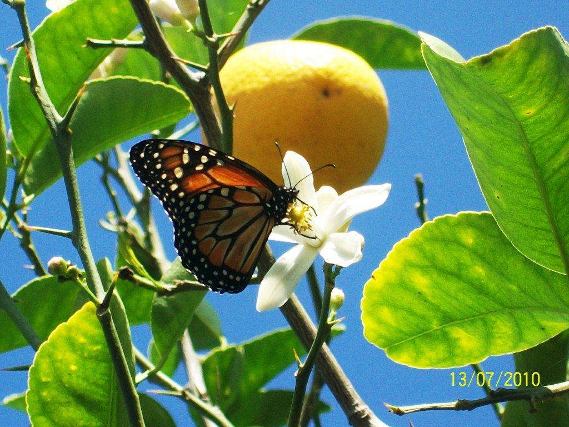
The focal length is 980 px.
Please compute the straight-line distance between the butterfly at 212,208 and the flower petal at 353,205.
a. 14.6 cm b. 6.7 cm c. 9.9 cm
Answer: b. 6.7 cm
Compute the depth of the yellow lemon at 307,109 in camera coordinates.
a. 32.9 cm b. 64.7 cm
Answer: a. 32.9 cm
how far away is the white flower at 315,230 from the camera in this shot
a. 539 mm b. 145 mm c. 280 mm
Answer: c. 280 mm
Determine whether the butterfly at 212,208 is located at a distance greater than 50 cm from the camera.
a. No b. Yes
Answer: a. No
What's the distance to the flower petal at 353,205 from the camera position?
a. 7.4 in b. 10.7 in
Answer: b. 10.7 in
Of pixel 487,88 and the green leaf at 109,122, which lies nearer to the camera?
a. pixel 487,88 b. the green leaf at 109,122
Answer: a. pixel 487,88
